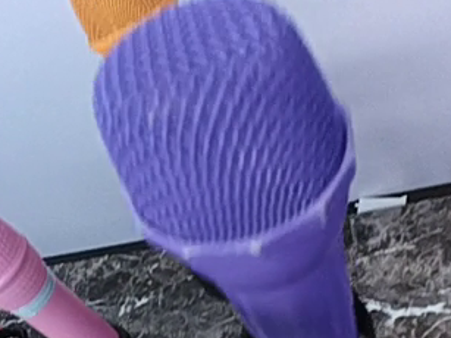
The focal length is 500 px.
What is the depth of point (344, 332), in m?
0.140
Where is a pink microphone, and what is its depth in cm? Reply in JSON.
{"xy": [38, 293], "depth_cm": 28.9}
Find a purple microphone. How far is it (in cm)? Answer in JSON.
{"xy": [263, 207], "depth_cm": 8.4}
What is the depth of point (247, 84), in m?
0.078
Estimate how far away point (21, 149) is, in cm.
64.0
